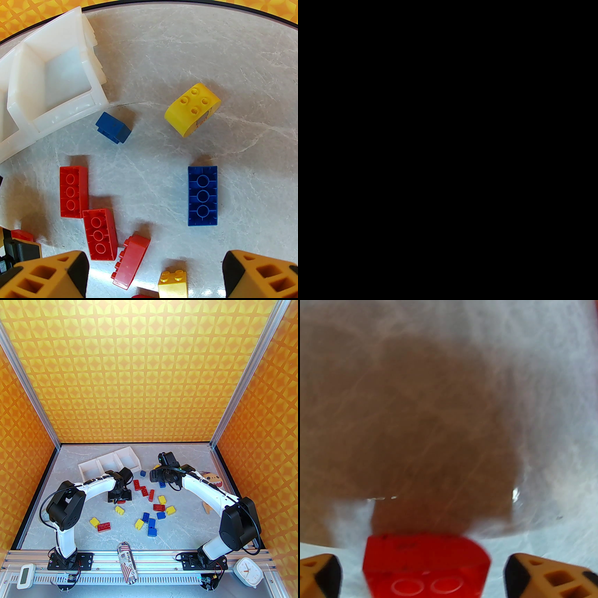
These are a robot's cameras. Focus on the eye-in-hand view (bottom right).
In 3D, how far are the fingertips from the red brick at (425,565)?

Close to 0.6 inches.

